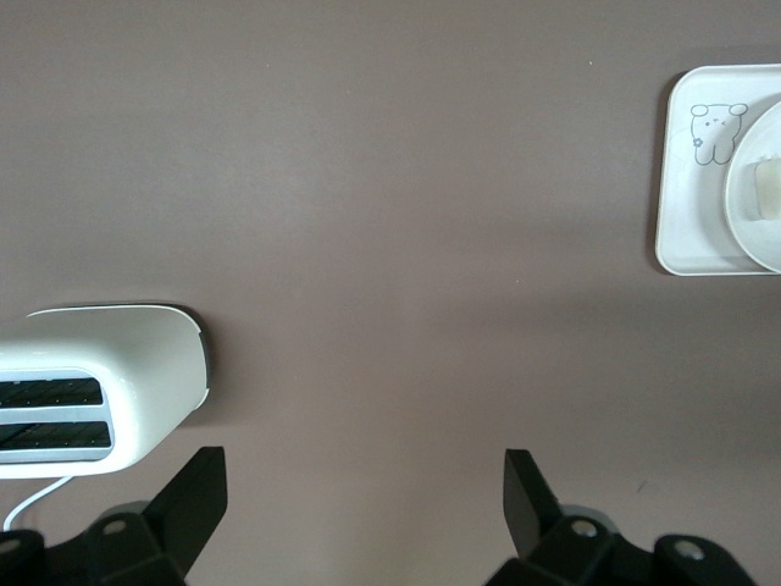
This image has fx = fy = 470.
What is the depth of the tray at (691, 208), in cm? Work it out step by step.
Actual size ≈ 22.3 cm
Opposite edges: (715, 274), (720, 66)
Size in the image = √((720 − 715)² + (274 − 66)²) = 208 px
Distance from the camera = focal length × actual size / size in the image = 470 × 22.3 / 208 = 50.4 cm
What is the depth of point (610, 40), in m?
0.494
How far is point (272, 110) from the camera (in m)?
0.514
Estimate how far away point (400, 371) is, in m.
0.574
